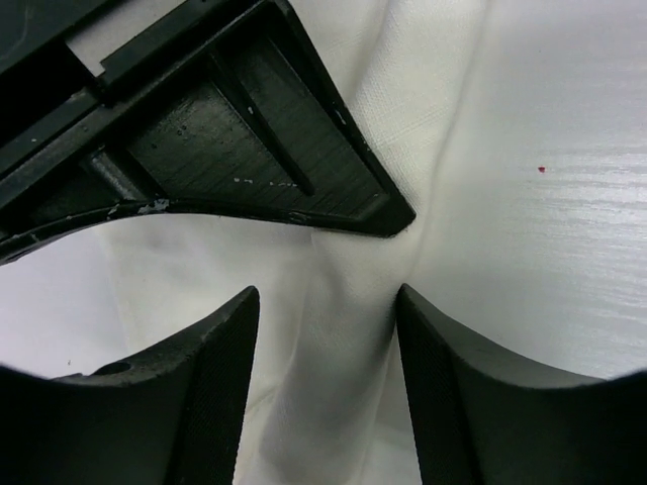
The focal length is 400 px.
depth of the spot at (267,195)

Roughly 115 mm

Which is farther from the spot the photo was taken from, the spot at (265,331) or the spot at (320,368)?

The spot at (265,331)

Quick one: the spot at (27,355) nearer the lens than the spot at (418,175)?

No

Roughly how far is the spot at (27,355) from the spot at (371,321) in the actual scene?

Roughly 272 mm

